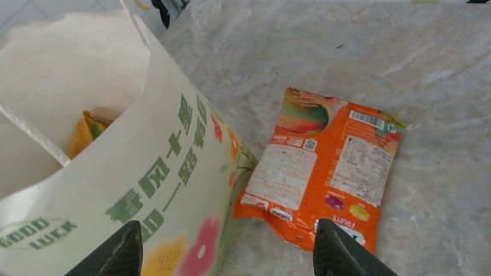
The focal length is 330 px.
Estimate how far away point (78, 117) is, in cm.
33.4
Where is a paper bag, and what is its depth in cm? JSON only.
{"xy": [30, 209], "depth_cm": 15.1}
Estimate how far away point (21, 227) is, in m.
0.157
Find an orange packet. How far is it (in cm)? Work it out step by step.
Location: (325, 164)
Opposite edges: (261, 157), (383, 191)
Size in pixels = √((383 − 261)² + (191 − 157)²) = 127 px
Actual size ≈ 12.3 cm
Distance = focal length × actual size / size in pixels = 330 × 12.3 / 127 = 32.0 cm
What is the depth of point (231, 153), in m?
0.308
